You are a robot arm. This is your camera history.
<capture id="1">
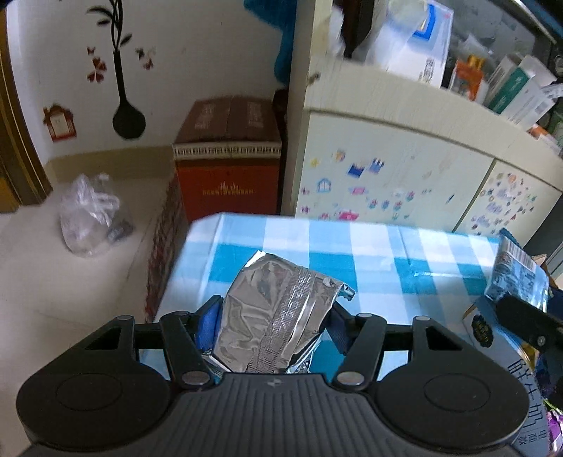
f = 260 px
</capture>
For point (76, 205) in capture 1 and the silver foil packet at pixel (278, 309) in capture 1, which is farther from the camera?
Point (76, 205) in capture 1

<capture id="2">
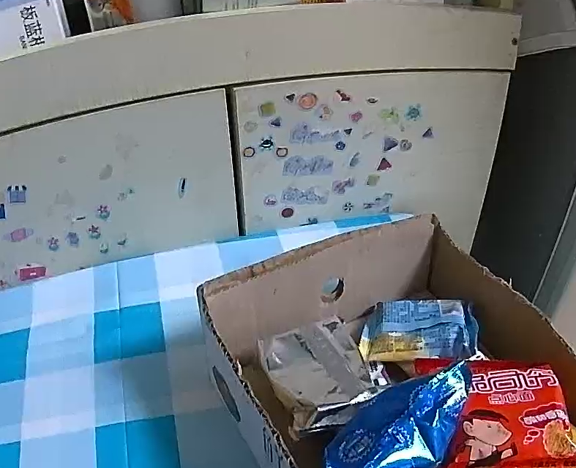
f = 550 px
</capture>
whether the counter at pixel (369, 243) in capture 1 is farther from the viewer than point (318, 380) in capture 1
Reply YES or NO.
YES

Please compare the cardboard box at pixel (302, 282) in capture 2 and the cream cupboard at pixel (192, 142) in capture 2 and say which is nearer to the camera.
The cardboard box

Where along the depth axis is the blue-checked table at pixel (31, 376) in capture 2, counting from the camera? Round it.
0.36 m

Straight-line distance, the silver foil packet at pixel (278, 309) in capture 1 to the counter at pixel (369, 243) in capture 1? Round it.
0.23 m

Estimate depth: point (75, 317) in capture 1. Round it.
0.48 m

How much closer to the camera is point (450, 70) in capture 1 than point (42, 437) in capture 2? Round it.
0.11 m

